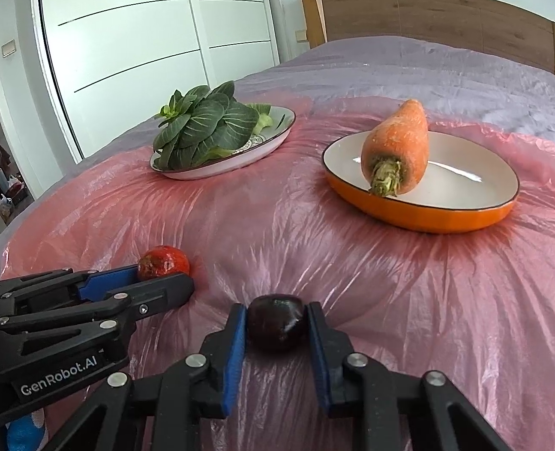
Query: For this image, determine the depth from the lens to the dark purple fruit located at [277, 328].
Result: 0.102 m
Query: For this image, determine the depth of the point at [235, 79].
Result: 1.262 m
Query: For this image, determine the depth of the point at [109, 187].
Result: 0.252 m
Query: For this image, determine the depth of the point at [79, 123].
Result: 0.685 m
